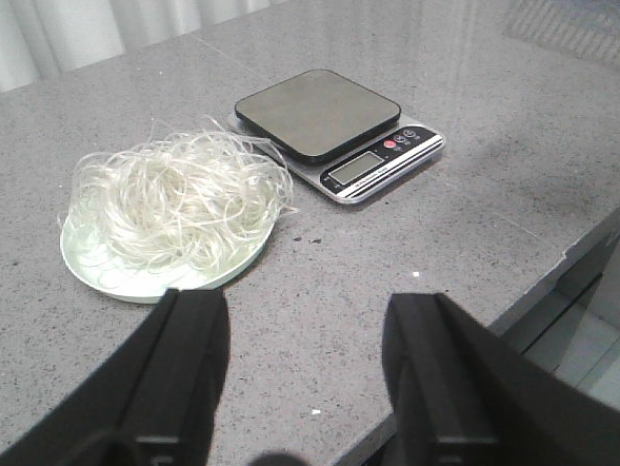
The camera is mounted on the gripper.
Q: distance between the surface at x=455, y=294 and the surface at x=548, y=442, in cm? 34.0 centimetres
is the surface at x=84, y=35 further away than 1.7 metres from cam no
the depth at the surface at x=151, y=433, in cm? 7.5 centimetres
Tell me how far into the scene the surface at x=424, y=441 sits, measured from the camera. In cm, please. 8.5 centimetres
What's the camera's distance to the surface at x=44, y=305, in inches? 16.1 inches
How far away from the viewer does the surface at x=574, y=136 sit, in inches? 21.4 inches
